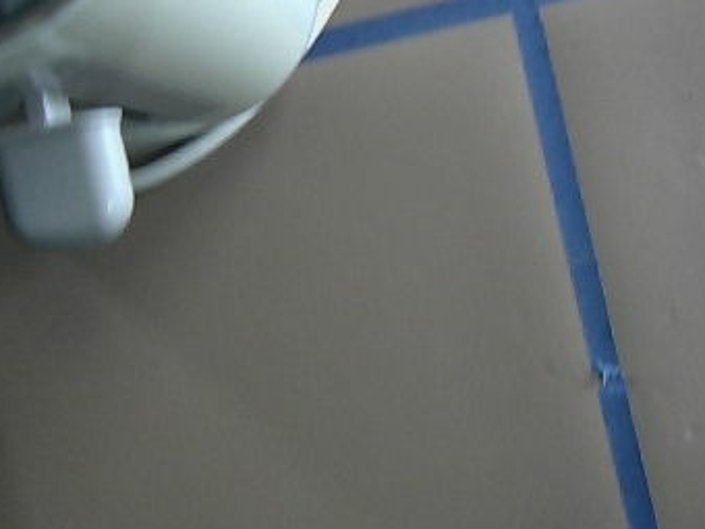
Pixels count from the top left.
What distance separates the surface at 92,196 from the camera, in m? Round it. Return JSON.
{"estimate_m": 0.21}
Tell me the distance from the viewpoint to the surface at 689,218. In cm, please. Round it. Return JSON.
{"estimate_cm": 32}
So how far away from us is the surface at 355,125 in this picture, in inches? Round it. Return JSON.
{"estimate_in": 13}
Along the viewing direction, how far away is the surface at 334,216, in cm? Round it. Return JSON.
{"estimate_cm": 34}
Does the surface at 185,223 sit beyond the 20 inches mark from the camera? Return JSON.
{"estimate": false}
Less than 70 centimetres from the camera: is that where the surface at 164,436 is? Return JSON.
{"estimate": true}
